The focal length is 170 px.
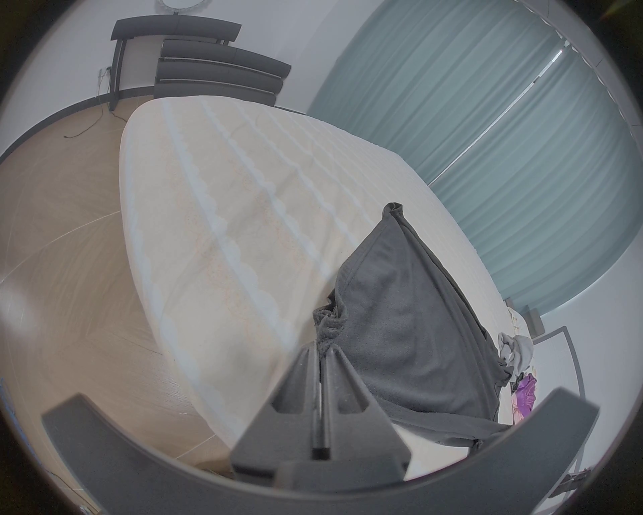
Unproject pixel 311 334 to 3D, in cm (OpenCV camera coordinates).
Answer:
(-0.8, 6.6, 14.3)

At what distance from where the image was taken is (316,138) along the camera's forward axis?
0.39m

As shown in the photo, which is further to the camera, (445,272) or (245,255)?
(445,272)

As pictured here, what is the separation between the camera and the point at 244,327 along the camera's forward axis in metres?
0.12

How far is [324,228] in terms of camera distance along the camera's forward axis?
222 mm

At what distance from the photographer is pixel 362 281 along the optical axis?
7.64 inches

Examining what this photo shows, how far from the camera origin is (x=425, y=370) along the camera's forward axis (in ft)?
0.56

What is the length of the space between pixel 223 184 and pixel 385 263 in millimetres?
229

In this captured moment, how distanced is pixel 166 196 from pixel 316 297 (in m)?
0.18

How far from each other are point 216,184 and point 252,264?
0.348 ft

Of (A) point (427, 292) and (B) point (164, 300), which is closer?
(B) point (164, 300)

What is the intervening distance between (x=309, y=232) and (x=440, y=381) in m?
0.26

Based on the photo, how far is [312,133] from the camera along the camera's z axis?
0.41 m

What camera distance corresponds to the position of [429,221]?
1.731ft

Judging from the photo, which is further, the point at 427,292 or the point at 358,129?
the point at 358,129

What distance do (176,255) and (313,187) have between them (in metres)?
0.21

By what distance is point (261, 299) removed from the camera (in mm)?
138

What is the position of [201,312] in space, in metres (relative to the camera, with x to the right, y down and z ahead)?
(-0.088, 0.040, 0.110)

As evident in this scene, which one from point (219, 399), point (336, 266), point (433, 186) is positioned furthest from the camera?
point (433, 186)

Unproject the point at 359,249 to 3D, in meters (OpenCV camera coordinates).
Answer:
(0.051, -0.011, 0.227)

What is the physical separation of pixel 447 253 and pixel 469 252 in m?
0.48

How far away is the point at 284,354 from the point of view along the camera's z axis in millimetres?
124

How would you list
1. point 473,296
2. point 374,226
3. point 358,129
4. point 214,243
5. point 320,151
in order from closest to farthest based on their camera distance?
1. point 214,243
2. point 374,226
3. point 320,151
4. point 473,296
5. point 358,129
